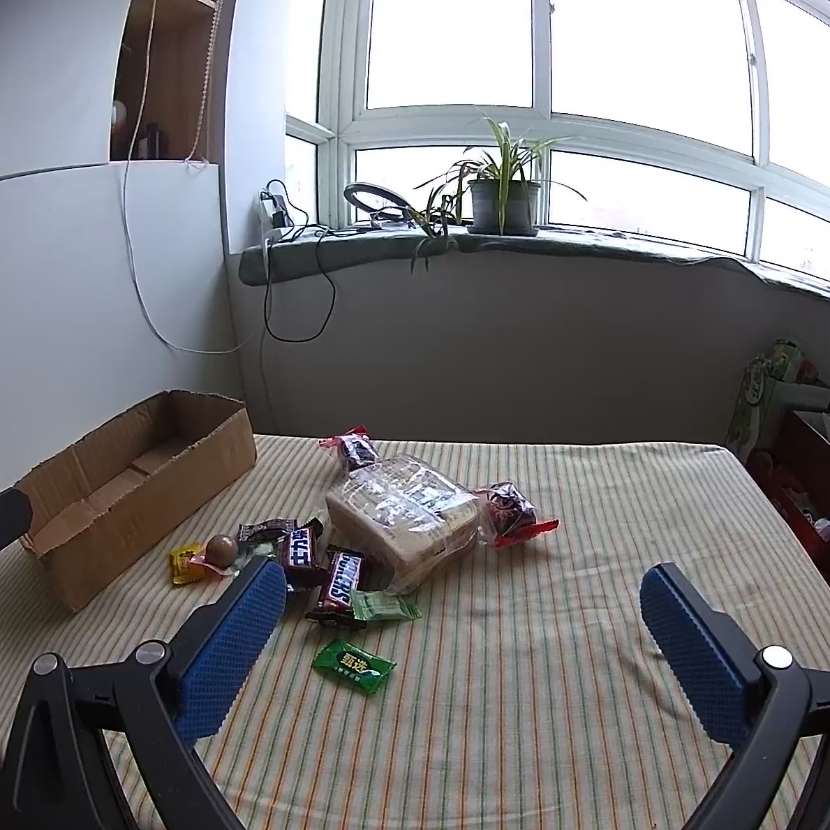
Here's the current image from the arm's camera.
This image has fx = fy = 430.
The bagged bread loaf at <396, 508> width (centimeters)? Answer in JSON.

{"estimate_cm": 8.4}

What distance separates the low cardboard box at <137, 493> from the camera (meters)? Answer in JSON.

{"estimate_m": 0.267}

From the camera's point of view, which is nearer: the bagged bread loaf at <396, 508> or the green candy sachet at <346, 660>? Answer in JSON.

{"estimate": "green candy sachet"}

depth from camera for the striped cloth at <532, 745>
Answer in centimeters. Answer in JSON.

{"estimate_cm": 18.4}

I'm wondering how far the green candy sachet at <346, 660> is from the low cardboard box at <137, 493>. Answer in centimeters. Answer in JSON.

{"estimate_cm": 21.1}

